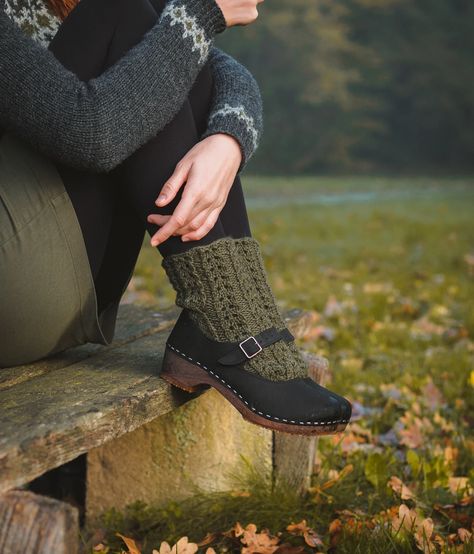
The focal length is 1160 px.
Prompt: Guess how far the ribbed cuff at x=236, y=132 is from the lens. Tell me briefly.
Response: Roughly 1.54 m from the viewpoint.

Prompt: How far from the camera would you say the black clog is? Tell me briefly.
Response: Roughly 1.46 m.

Prompt: Which one is farther, camera-wise: point x=245, y=448 or point x=164, y=83? Tell me briefly.
Response: Looks like point x=245, y=448.

Prompt: Point x=92, y=4 and the ribbed cuff at x=236, y=132: distance? Answer in a sentence.
Response: It's about 0.25 m.

Prompt: I'd like to know the distance between point x=215, y=287 and the black clog at x=248, y=385. Tell me briefly.
Response: Roughly 0.13 m.

